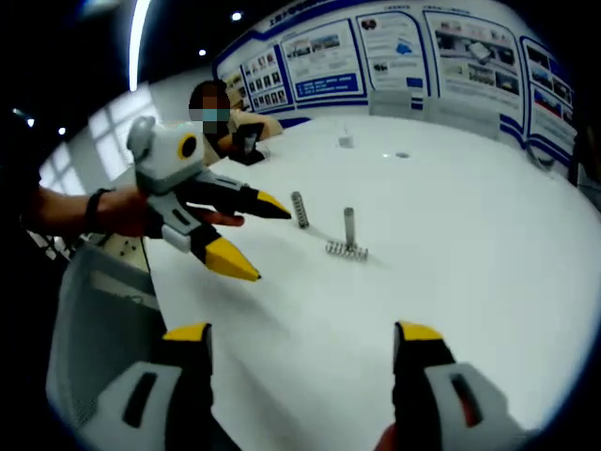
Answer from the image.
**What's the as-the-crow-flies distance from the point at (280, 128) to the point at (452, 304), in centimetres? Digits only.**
96.8

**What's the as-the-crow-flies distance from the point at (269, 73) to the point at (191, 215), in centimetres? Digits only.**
338.3

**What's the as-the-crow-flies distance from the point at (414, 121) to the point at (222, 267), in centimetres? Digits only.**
104.3

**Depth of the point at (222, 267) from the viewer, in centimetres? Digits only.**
14.8

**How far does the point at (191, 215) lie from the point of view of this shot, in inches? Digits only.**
6.2

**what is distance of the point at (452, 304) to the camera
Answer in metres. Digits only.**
0.151

